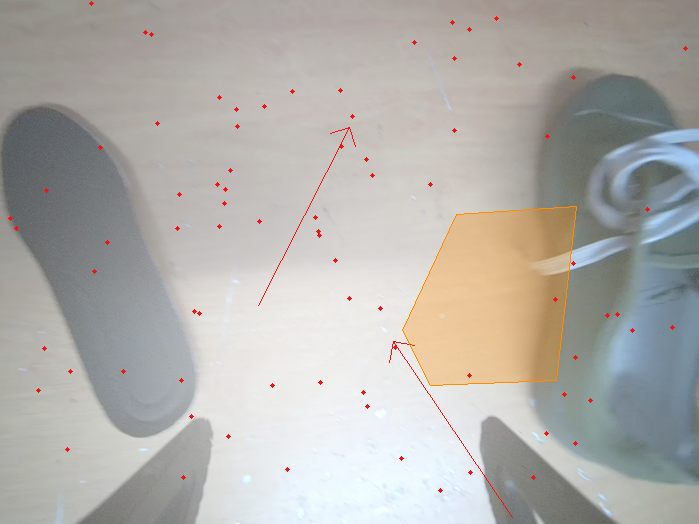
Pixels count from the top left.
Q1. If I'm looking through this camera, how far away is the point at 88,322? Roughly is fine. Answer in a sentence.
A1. Its depth is about 19 centimeters.

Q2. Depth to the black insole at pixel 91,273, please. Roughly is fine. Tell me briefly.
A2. Estimated at 20 centimeters.

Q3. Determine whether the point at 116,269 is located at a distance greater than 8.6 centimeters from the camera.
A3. Yep

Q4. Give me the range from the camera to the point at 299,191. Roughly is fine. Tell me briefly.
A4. 22 centimeters.

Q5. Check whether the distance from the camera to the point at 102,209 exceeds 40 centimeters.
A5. Nope

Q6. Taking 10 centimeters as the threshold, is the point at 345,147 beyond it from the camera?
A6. Yep

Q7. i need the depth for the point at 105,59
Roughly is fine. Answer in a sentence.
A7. The point at 105,59 sits about 22 centimeters away.

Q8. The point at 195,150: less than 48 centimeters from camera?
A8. Yep

